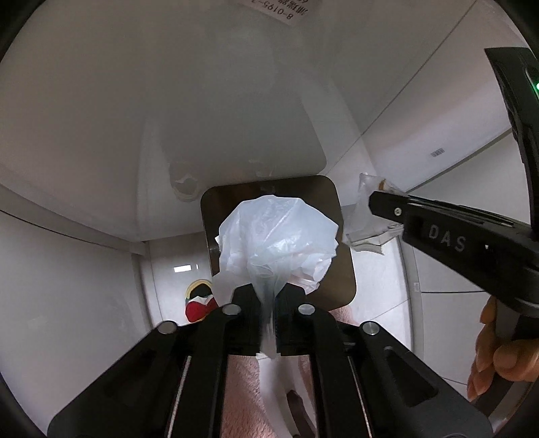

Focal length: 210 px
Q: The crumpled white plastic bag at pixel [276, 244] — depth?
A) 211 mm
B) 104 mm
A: B
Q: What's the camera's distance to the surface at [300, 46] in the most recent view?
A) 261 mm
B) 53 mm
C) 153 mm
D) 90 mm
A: D
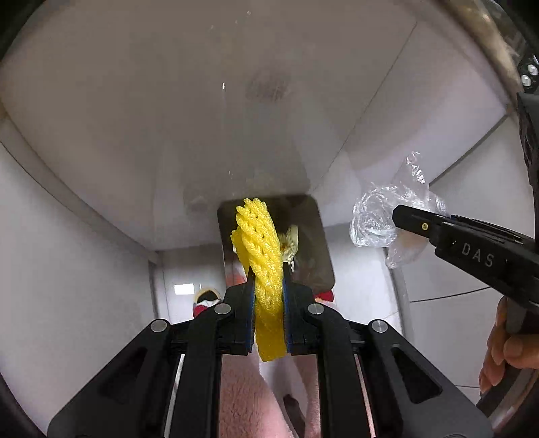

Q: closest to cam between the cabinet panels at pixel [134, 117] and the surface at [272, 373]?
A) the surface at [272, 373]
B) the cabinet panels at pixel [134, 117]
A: B
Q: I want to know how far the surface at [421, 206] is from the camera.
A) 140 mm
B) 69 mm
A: A
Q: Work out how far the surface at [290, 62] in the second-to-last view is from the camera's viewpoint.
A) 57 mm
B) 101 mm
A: B
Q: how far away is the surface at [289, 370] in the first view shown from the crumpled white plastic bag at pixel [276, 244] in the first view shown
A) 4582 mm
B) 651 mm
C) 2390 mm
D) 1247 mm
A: B
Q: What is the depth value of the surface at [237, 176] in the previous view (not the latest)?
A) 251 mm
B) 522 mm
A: A
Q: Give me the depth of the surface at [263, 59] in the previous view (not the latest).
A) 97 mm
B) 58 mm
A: A
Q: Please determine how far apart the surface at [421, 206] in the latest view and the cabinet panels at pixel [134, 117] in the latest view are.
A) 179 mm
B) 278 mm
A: B
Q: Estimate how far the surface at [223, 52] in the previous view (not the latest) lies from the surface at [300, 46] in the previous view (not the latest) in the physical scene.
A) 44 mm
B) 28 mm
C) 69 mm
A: A
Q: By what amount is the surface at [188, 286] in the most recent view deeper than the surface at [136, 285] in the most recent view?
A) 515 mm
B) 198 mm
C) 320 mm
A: B
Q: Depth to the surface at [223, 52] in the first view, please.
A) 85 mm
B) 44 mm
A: A
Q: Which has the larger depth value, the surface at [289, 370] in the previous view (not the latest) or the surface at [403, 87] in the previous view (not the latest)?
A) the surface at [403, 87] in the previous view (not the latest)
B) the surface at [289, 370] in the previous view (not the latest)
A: B
